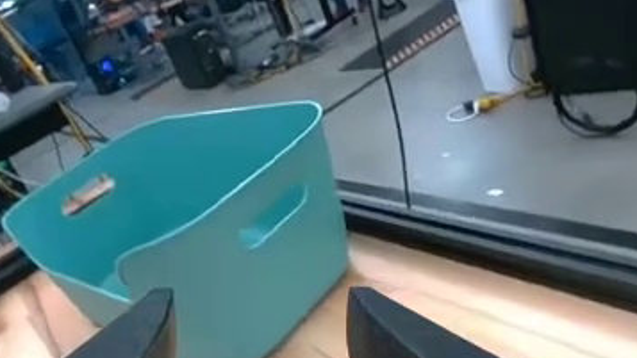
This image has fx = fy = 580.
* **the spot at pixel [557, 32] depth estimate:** 2.21m
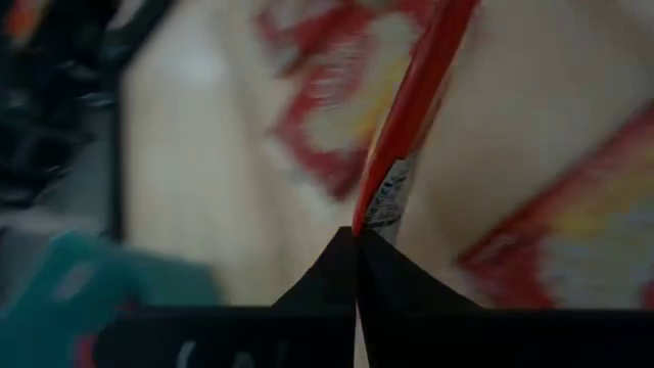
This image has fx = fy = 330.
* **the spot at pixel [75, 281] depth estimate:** 0.30m
